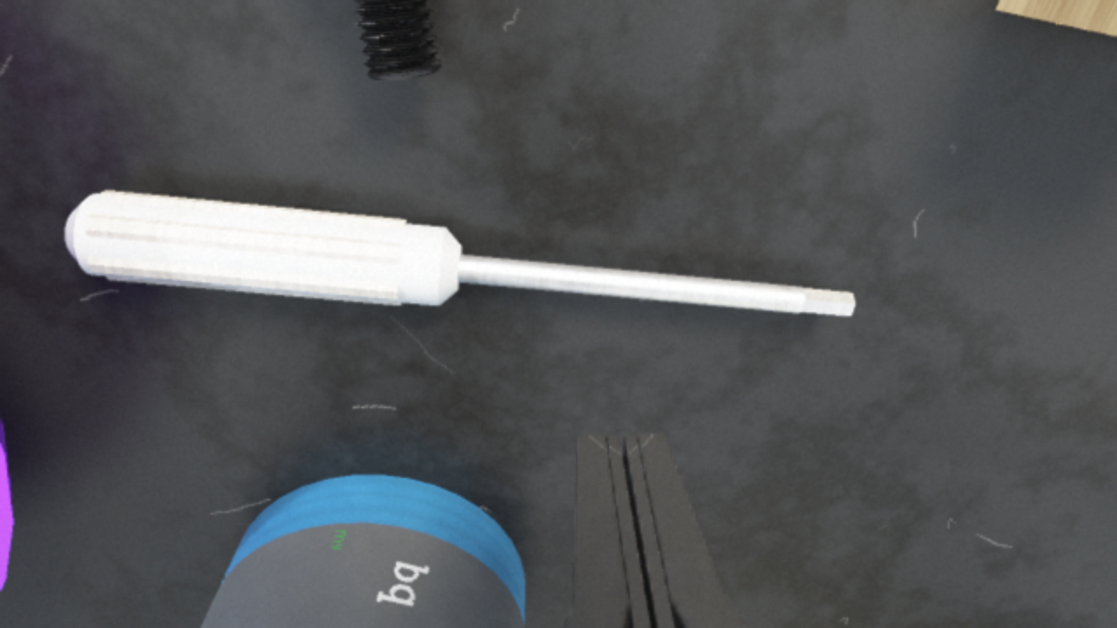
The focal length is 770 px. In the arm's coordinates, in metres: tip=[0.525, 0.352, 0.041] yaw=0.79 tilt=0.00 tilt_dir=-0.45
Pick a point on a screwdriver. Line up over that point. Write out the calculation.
Screwdriver: pixel (356, 259)
Spot straight below the gripper: (593, 324)
Offset right in the picture ≈ -0.042 m
Offset up in the picture ≈ 0.022 m
Picture right, in the arm's axes = (cos(yaw), sin(yaw)) = (cos(0.79), sin(0.79)) = (0.704, 0.710)
Picture up, in the arm's axes = (-sin(yaw), cos(yaw)) = (-0.710, 0.704)
Move = offset right × picture right + offset up × picture up = -0.042 × (0.704, 0.710) + 0.022 × (-0.710, 0.704) = (-0.045, -0.014) m
Target = tip + move = (0.525, 0.352) + (-0.045, -0.014) = (0.480, 0.338) m
Distance to move = √((-0.045)² + (-0.014)²) = 0.047 m
Already lined up (within 0.02 m)? 0.047 ≥ 0.02, so no
